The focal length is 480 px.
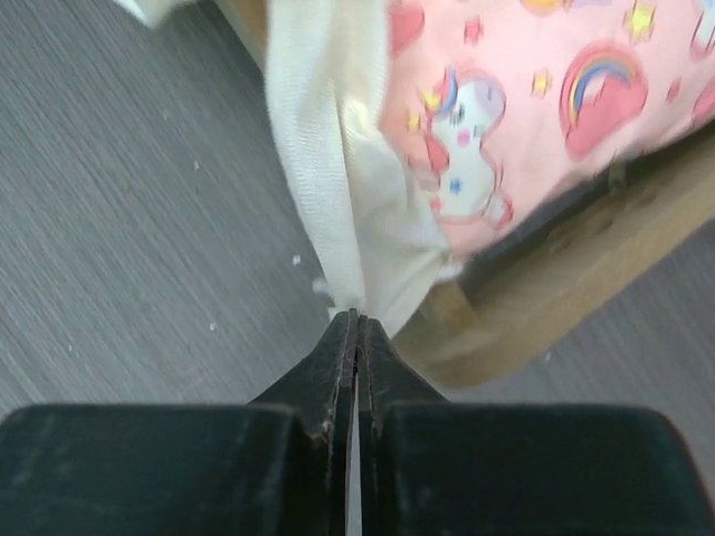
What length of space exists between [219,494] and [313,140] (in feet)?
0.418

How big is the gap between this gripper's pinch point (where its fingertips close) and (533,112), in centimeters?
9.0

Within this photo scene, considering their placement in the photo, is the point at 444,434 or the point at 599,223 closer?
the point at 444,434

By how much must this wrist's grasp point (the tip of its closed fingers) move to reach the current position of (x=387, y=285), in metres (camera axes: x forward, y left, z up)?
(0.012, -0.010, 0.012)

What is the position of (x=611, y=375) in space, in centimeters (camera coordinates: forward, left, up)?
(31.8, -17.0, -7.2)

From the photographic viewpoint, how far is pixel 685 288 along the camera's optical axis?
32.8 cm

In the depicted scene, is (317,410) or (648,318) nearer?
(317,410)

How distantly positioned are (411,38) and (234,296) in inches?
7.21

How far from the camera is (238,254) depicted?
287 millimetres

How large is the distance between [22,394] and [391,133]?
0.826 ft

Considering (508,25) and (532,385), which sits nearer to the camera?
(508,25)

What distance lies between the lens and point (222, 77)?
29.0 cm

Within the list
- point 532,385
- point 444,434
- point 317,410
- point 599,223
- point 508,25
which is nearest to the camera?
point 444,434

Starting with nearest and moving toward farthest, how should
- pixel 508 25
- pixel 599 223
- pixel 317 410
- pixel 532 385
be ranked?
pixel 317 410, pixel 508 25, pixel 599 223, pixel 532 385

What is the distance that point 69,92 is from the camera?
0.277m

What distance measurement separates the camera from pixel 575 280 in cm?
16.3

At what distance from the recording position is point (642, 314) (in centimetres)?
32.3

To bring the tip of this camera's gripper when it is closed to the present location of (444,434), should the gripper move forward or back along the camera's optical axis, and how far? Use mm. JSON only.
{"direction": "back", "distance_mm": 116}

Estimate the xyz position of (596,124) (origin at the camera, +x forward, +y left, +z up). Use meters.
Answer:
(0.162, -0.081, 0.049)

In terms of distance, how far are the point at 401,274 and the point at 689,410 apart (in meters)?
0.285

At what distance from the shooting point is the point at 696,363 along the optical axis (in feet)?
1.074

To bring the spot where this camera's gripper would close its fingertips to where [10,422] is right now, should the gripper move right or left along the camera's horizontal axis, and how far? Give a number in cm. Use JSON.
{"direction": "left", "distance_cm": 2.4}

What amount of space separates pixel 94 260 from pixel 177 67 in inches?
4.83

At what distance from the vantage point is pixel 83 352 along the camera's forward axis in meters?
0.272

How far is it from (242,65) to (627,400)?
329mm

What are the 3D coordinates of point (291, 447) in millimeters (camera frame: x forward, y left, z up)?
(43, 6, -16)

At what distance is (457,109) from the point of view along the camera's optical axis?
156mm
